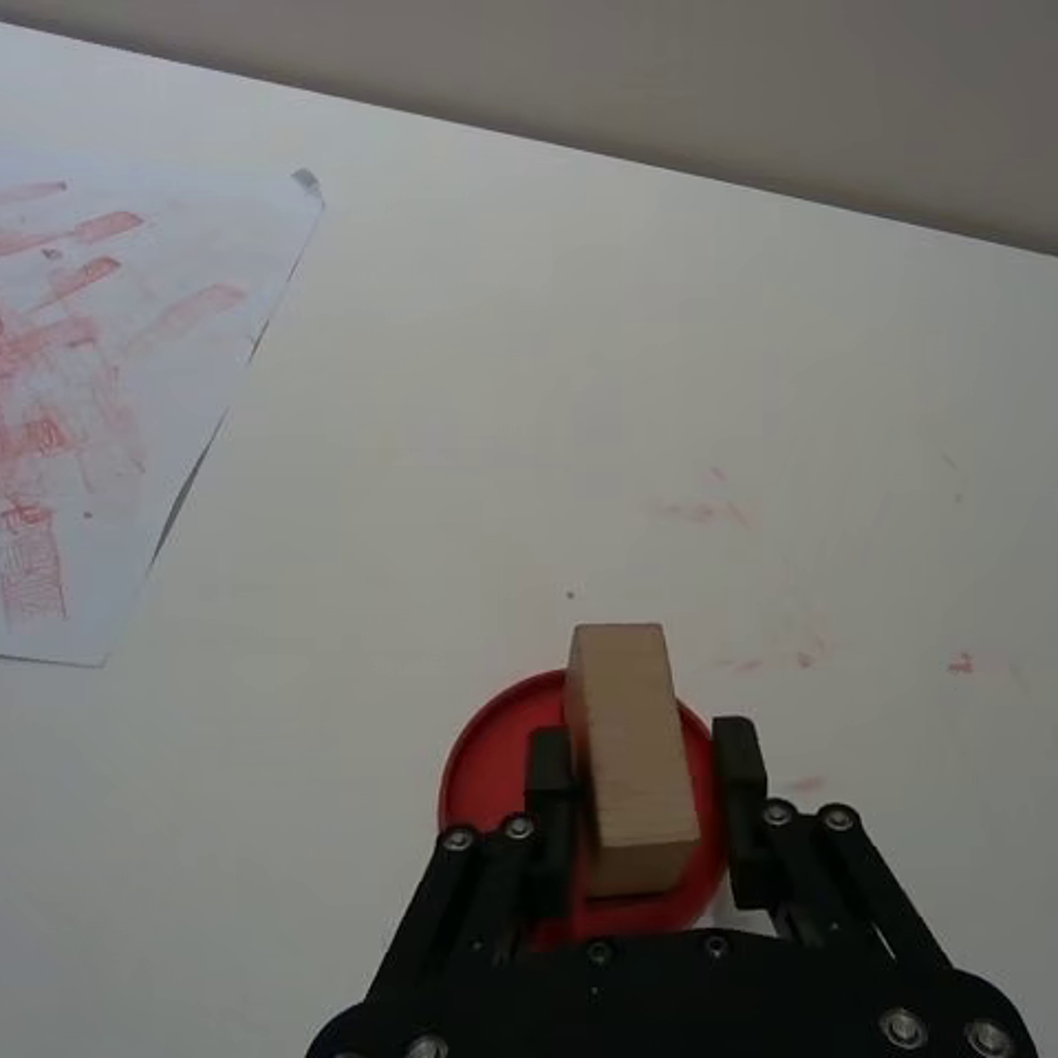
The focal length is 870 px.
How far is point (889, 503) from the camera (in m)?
0.264
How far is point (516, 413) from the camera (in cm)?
27.1
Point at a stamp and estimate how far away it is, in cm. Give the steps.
Position in the image: (627, 759)
Opposite edges: (616, 625), (646, 893)
Size in pixels = √((646 - 616)² + (893 - 625)²) = 270 px
Real size ≈ 5.2 cm
Distance = focal length · real size / size in pixels = 870 · 5.2 / 270 = 16.8 cm
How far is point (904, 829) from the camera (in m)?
0.197
